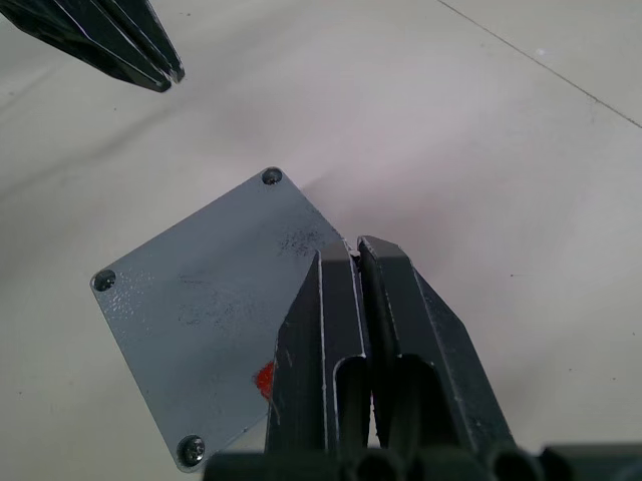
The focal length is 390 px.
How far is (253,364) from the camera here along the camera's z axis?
11.4 centimetres

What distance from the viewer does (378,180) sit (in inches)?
8.15

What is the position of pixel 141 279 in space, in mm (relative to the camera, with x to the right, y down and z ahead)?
(-61, 14, 133)

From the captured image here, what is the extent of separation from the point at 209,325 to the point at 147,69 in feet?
0.28

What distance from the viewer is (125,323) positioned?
4.93 inches

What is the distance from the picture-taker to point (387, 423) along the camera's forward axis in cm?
6.5

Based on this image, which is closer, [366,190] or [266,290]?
[266,290]

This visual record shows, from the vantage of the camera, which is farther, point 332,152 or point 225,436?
point 332,152

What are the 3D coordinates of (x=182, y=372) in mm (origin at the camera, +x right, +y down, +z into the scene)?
(-41, 39, 115)

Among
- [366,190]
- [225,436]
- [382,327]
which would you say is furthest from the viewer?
[366,190]

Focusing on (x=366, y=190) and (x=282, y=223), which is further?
(x=366, y=190)

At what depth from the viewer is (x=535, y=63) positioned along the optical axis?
0.24 m

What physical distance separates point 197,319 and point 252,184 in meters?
0.05

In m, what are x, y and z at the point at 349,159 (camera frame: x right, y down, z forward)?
(0.016, -0.043, 0.216)

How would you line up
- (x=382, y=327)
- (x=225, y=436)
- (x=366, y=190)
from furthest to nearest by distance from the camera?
(x=366, y=190) > (x=225, y=436) > (x=382, y=327)

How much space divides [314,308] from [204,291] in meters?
0.07

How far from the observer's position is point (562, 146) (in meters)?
0.21

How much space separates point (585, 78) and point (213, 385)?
25.9 cm

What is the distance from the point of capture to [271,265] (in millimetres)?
130

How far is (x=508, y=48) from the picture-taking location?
24.9 centimetres

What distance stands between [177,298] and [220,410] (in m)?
0.04

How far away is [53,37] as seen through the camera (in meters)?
0.13

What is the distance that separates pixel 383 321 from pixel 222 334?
68 mm
